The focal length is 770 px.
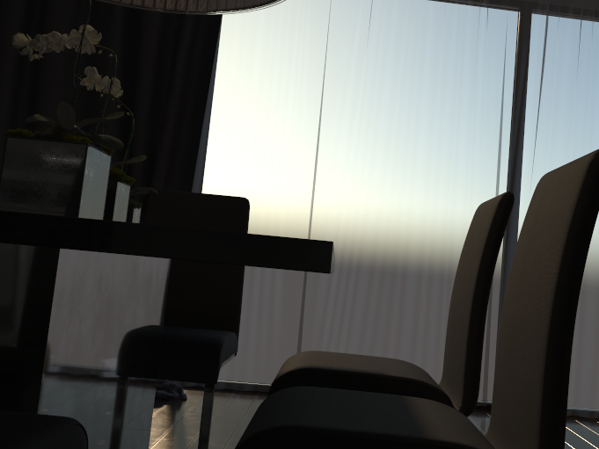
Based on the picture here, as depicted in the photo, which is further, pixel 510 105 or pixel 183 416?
pixel 510 105

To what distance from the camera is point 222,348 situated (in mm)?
2382

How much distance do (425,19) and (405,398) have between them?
353cm

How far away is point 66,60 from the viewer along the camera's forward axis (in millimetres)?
4300

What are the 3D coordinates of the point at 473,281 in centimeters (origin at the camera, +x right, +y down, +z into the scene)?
(43, 14, 192)

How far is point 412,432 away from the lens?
121 cm

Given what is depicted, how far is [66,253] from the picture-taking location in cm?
137

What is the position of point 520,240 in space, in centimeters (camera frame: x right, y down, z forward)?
(44, 3, 152)

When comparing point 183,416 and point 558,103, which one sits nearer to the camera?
point 183,416

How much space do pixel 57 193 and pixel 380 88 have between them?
11.2 feet

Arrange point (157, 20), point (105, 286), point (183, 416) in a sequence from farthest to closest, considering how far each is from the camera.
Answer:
point (157, 20), point (183, 416), point (105, 286)

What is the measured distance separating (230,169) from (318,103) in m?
0.64

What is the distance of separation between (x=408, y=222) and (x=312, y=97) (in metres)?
0.93

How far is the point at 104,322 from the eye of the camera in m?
1.64

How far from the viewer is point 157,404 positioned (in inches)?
153

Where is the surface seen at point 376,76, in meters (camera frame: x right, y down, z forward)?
(0.46, -0.89, 4.56)

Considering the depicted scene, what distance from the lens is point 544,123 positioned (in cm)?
461

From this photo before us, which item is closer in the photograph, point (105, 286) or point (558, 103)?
point (105, 286)

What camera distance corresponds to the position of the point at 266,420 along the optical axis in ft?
4.16

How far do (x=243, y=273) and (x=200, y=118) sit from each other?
1722 millimetres

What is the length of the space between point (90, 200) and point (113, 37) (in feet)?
9.98

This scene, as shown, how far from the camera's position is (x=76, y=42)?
1725mm

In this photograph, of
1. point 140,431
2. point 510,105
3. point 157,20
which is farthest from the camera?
point 510,105
